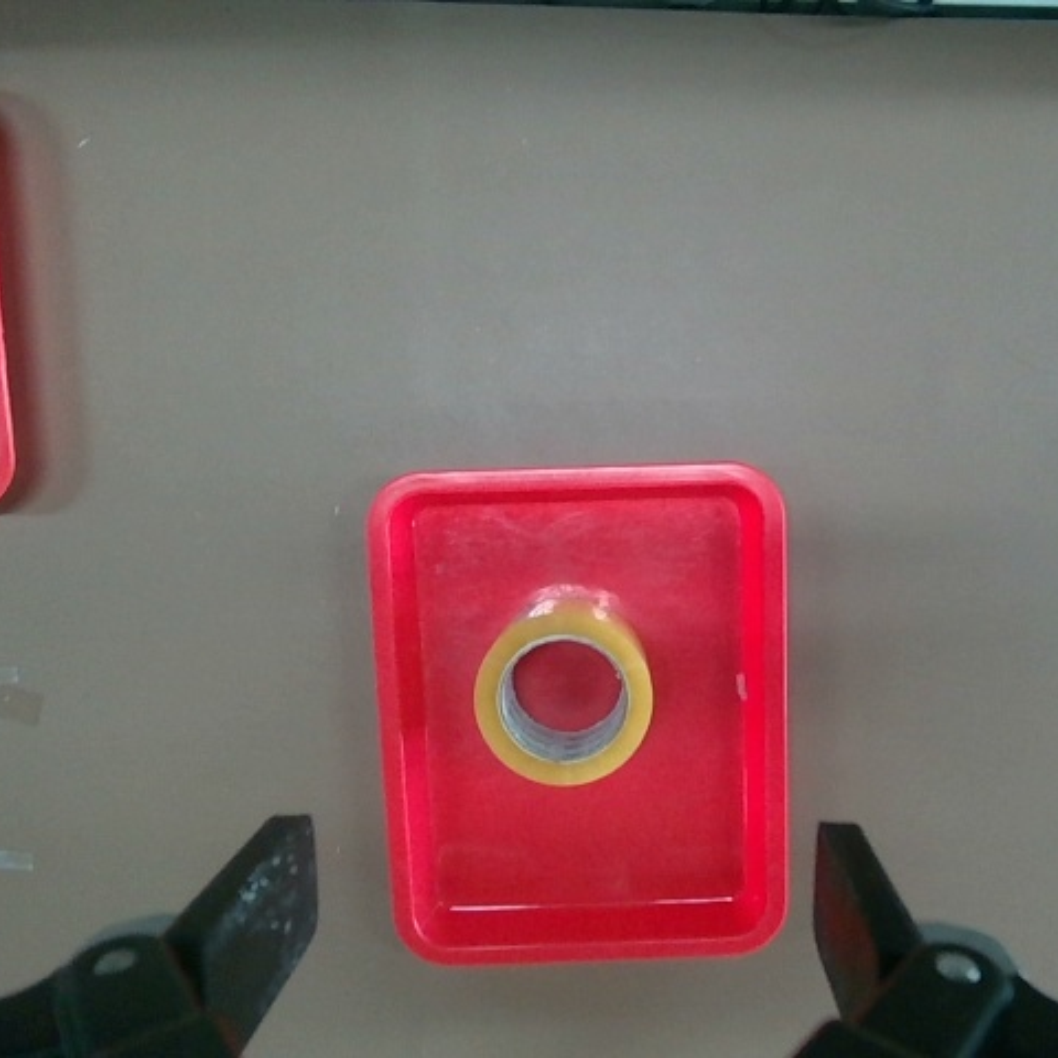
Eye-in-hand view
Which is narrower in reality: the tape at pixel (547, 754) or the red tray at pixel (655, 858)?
The tape.
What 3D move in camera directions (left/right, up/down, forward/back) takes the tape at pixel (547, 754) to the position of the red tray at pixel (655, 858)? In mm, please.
71 mm to the right / 86 mm down / 50 mm forward.
